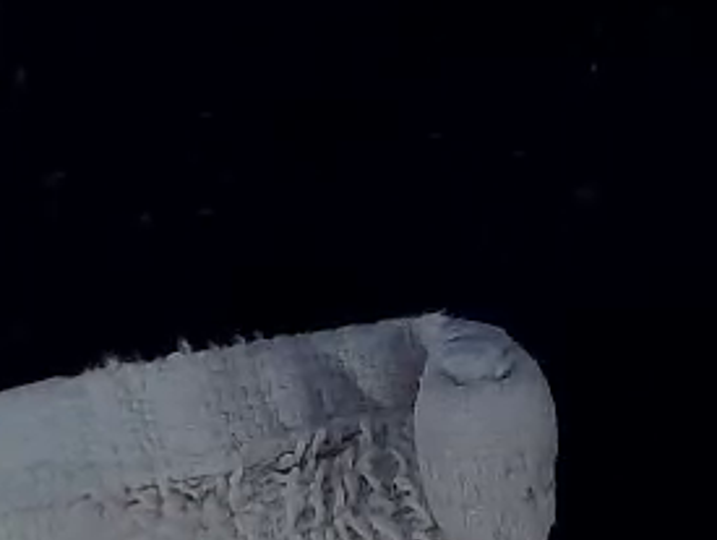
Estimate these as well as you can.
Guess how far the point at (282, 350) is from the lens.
12.0 centimeters

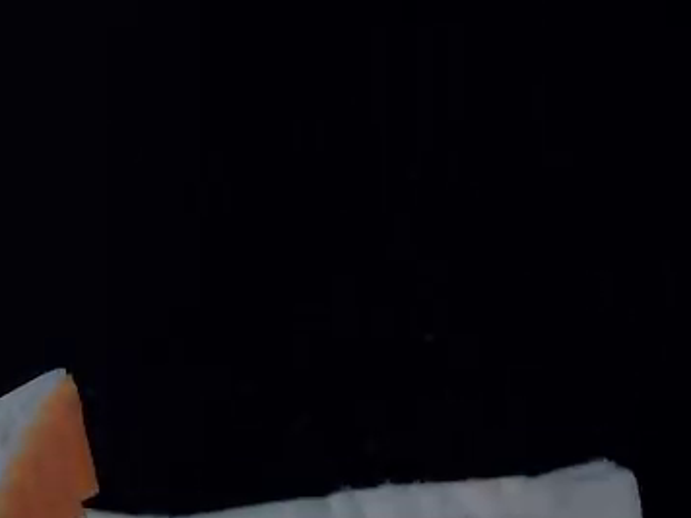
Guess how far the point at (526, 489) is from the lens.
15.6 centimeters

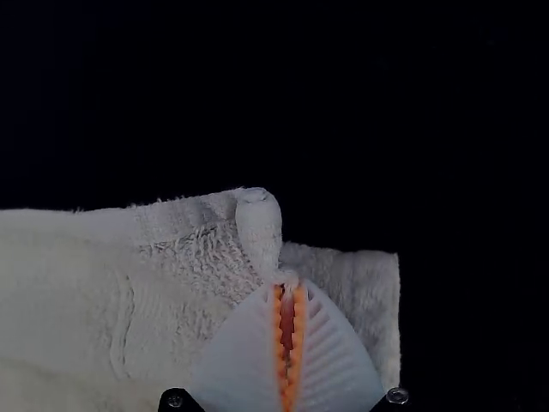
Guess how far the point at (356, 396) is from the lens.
8.8 centimeters

